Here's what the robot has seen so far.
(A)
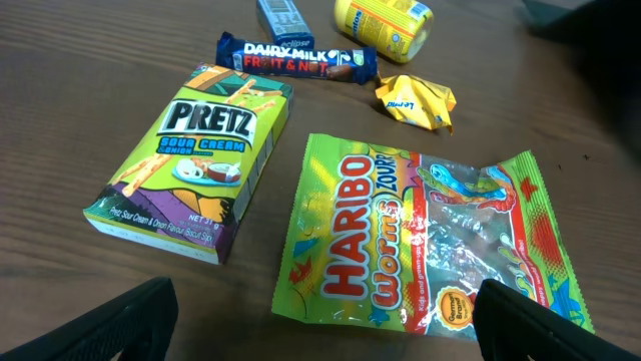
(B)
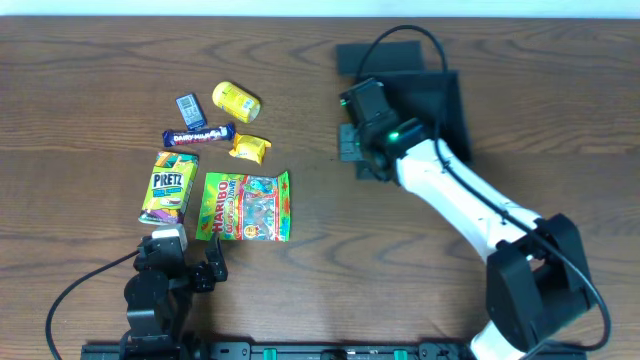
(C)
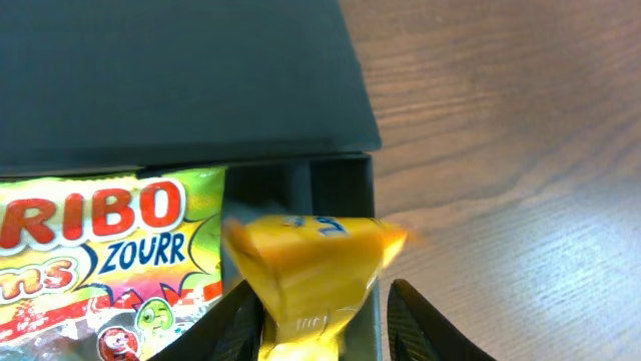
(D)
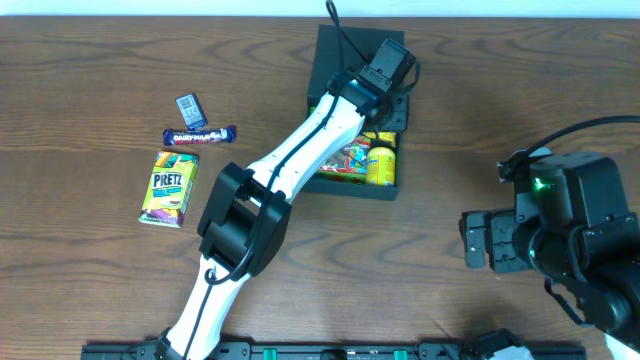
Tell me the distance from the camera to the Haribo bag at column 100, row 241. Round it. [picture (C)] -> Its depth is about 6 in.
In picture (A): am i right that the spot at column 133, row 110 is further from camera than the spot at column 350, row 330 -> Yes.
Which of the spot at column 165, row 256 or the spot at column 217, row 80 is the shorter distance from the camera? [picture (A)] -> The spot at column 165, row 256 sits closer.
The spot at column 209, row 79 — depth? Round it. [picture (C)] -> That's 4 in.
